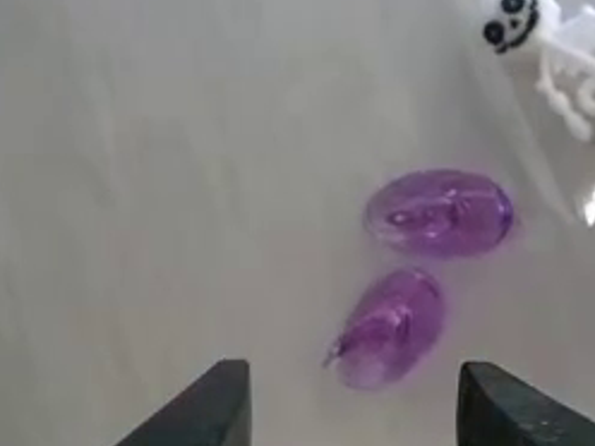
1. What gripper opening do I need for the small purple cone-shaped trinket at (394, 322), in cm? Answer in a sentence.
The true width of the small purple cone-shaped trinket at (394, 322) is 1.4 cm.
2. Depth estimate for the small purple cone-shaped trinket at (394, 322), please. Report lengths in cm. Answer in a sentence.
From the viewpoint of this photo, the small purple cone-shaped trinket at (394, 322) is 13.2 cm away.
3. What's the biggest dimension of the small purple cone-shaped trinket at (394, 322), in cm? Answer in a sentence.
Measured end to end, the small purple cone-shaped trinket at (394, 322) is approximately 2.4 cm.
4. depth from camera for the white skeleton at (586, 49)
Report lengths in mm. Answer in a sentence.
From the lens, the white skeleton at (586, 49) is about 108 mm away.
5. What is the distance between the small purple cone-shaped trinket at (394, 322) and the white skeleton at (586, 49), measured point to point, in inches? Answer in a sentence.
distance from the small purple cone-shaped trinket at (394, 322) to the white skeleton at (586, 49) is roughly 2.0 in
